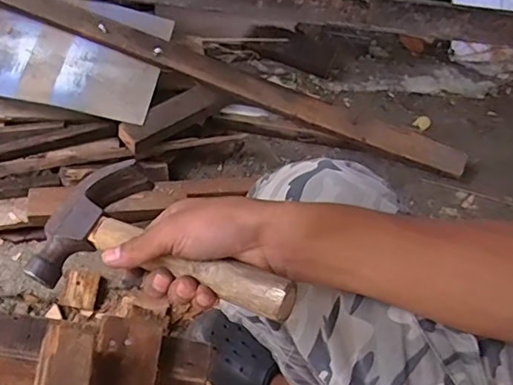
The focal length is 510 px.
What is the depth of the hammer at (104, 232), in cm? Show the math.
Opposite edges: (28, 263), (295, 301)
True size across the line of sight ≈ 20.5 cm
Apparent size = √((295 − 28)² + (301 − 263)²) = 270 px
Distance = focal length × true size ÷ apparent size = 510 × 20.5 ÷ 270 = 38.7 cm
